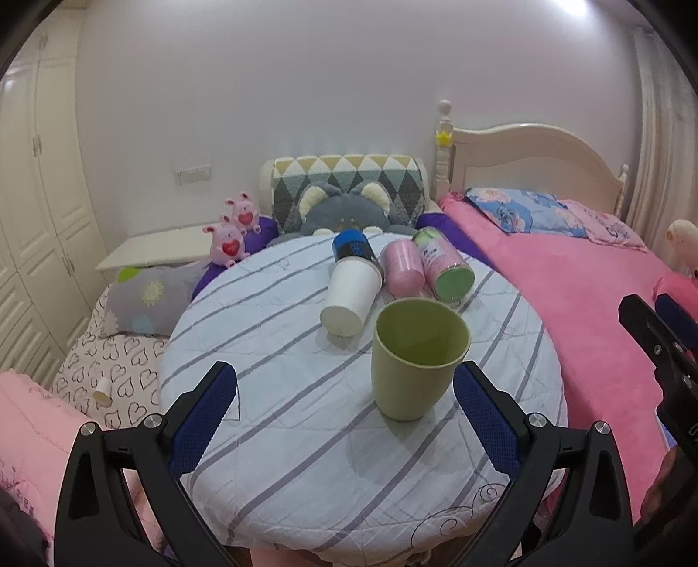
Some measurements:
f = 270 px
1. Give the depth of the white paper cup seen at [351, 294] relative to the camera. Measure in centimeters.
32.2 centimetres
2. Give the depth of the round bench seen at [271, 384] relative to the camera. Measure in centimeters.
27.3 centimetres
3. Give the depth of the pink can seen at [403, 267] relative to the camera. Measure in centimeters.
37.5 centimetres
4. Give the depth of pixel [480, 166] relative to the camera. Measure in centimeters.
117.8 centimetres
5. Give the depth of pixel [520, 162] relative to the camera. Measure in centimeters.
114.1 centimetres
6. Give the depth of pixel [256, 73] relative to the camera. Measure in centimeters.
91.5 centimetres
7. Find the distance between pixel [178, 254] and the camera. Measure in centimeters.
110.2 centimetres
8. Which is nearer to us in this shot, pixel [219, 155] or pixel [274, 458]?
Pixel [274, 458]
